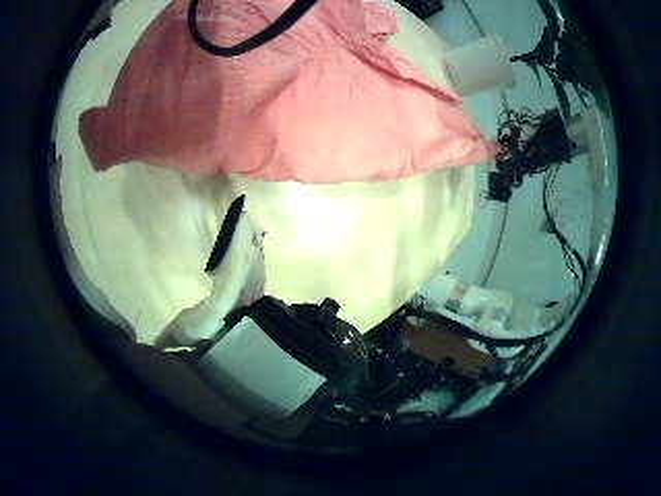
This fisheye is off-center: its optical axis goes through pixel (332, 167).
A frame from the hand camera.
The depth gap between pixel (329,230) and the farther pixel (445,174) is 15.2 cm.
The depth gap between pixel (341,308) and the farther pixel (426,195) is 9.4 cm.
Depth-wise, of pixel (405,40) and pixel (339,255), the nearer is pixel (339,255).
